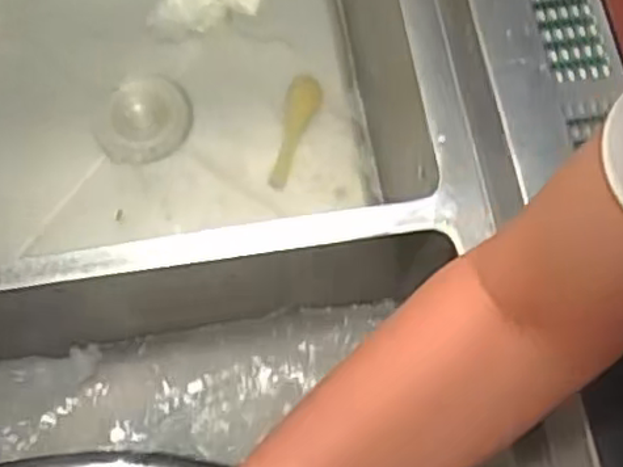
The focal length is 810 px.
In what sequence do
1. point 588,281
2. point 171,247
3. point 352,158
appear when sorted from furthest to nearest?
point 352,158 → point 171,247 → point 588,281

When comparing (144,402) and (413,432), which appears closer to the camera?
(413,432)

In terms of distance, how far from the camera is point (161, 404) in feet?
2.668

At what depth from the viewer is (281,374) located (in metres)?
0.812

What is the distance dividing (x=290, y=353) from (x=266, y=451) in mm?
450

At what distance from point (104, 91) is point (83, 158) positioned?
0.084 m

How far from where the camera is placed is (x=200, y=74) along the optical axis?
0.926 meters

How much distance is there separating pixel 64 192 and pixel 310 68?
0.308 m

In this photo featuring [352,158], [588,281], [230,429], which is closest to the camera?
[588,281]

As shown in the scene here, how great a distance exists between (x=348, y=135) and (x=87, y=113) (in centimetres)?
30.0

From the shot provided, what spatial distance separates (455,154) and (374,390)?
30.1 cm

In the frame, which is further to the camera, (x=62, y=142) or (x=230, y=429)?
(x=62, y=142)

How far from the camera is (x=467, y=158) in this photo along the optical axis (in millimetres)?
635

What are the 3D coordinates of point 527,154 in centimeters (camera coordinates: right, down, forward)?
(15.7, -5.7, 59.2)

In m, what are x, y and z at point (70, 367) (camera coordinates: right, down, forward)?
(-0.238, 0.133, 0.798)

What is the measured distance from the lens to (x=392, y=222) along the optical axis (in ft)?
1.997

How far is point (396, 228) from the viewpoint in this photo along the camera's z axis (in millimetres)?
609

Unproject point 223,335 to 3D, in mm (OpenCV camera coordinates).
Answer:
(-87, 101, 805)

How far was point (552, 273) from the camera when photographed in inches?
14.15

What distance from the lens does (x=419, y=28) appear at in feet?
2.133

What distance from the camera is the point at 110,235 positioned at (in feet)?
2.824

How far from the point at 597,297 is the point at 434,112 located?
0.303m
